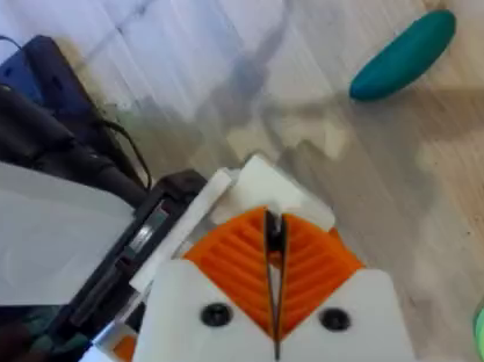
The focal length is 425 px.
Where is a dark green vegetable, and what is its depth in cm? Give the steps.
Position in the image: (406, 55)
Opposite edges: (390, 42), (420, 75)
Span in the image = √((420 - 390)² + (75 - 42)²) = 45 px
True span ≈ 3.3 cm
Distance from the camera = focal length · true span / span in the image = 425 · 3.3 / 45 = 31.2 cm
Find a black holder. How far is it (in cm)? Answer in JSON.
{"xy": [153, 227], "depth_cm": 19.3}
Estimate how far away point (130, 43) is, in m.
0.376
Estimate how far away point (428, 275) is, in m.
0.371
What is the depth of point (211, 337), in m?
0.127
